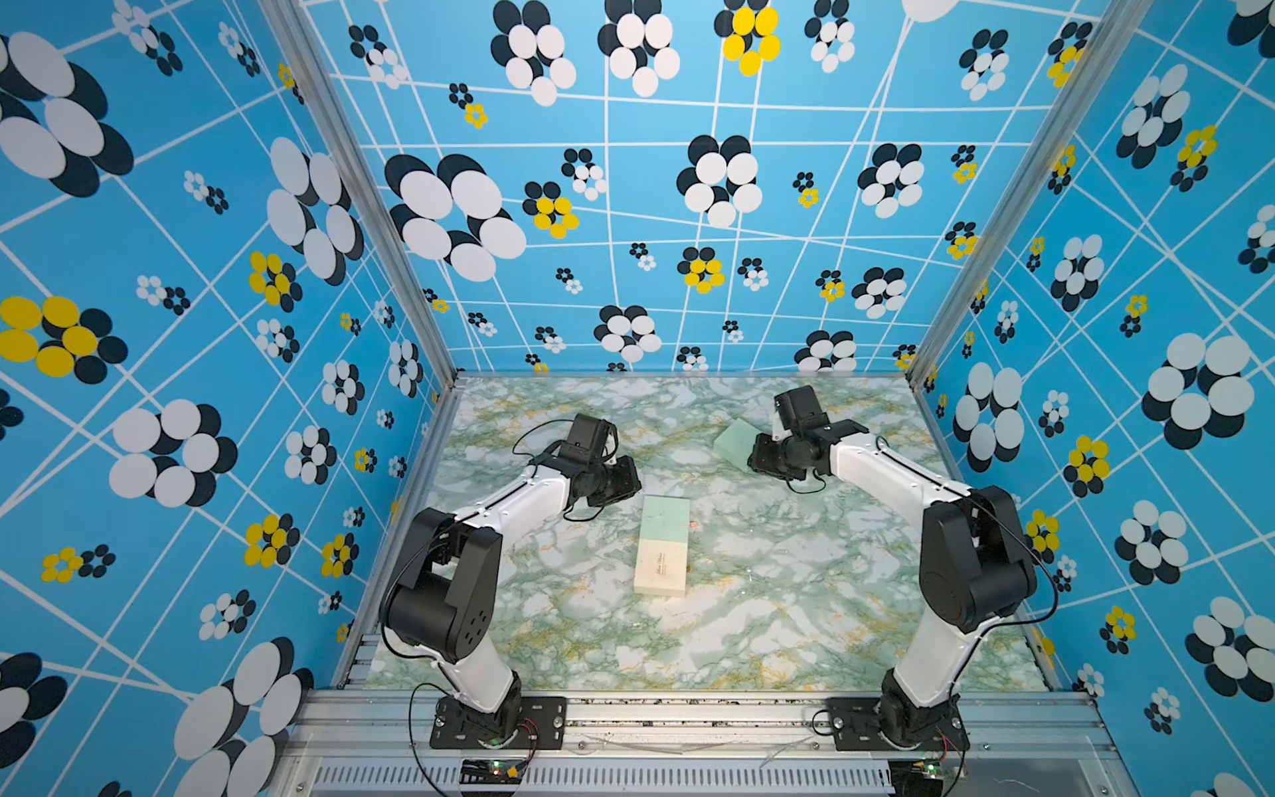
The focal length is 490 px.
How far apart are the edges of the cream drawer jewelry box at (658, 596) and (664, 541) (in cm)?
9.5
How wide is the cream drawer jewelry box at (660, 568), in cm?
10.0
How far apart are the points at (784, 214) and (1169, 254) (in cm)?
55.9
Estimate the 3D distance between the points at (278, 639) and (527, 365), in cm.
73.0
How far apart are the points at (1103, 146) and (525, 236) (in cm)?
98.4
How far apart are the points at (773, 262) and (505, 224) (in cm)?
55.2
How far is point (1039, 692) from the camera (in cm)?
78.8
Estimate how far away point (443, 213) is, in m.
0.943
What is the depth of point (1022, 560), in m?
0.498
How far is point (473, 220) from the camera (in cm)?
95.8
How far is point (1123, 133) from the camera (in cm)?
71.5
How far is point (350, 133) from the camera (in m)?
0.823
